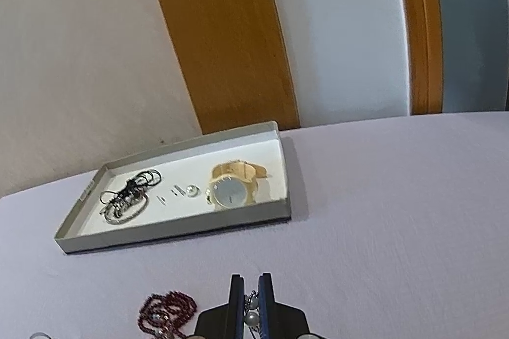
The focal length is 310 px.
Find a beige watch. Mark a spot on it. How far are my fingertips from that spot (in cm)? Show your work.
Where the fingertips would meet: pixel (254, 292), depth ≈ 12.9 cm
Beige watch: pixel (233, 181), depth ≈ 31.6 cm
Ahead = object depth - fingertip depth = 31.6 - 12.9 = 18.7 cm
Right of the fingertips ≈ -2.0 cm
Down from the fingertips ≈ -6.5 cm
Straight-line distance = √(ahead² + right² + down²) = √(18.7² + (-2.0)² + (-6.5)²) = 19.9 cm
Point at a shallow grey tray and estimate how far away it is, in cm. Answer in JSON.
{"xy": [272, 210], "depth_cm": 29.7}
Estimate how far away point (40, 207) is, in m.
0.48
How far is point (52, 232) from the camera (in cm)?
40.0
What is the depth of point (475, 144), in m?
0.33
